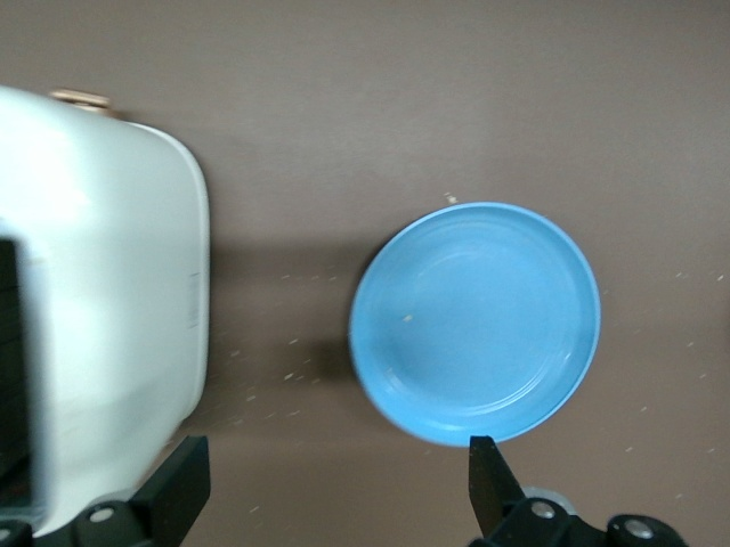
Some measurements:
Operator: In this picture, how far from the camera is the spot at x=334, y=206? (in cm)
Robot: ~34.4 cm
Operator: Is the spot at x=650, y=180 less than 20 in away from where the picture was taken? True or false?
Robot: True
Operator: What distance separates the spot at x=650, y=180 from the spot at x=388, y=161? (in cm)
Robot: ~22.0 cm
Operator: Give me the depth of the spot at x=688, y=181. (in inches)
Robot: ~14.4 in
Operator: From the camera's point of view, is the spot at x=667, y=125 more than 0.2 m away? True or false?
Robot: True
